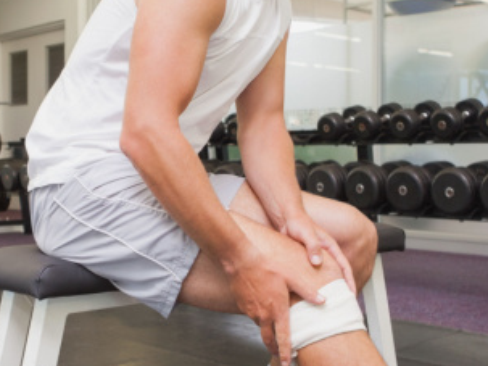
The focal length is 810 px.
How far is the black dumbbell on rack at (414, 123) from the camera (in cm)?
377.3
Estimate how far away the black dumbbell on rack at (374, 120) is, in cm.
394.3
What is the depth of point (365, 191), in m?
3.518
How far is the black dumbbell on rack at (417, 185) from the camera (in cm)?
337.3
